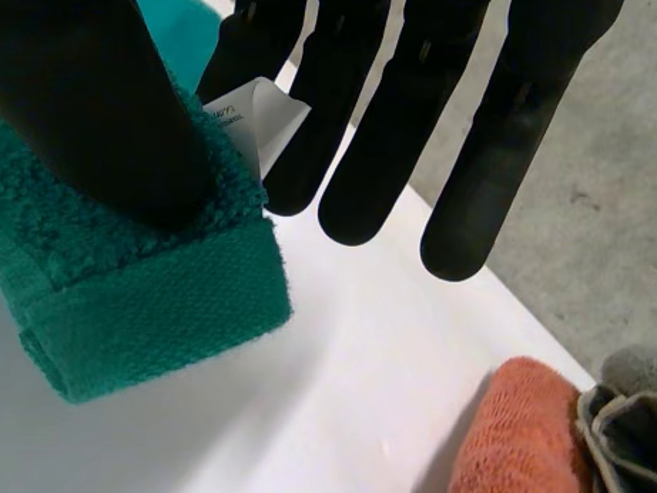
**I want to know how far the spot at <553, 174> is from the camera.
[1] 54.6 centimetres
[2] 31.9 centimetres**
1

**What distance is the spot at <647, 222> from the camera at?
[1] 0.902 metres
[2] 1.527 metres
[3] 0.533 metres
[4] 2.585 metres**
3

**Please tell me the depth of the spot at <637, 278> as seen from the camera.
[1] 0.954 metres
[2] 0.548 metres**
2

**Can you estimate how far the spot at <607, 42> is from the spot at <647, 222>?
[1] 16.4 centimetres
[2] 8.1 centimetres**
1

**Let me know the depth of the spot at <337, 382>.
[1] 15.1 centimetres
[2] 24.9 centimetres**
2

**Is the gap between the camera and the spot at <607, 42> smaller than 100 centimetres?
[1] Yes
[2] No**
1

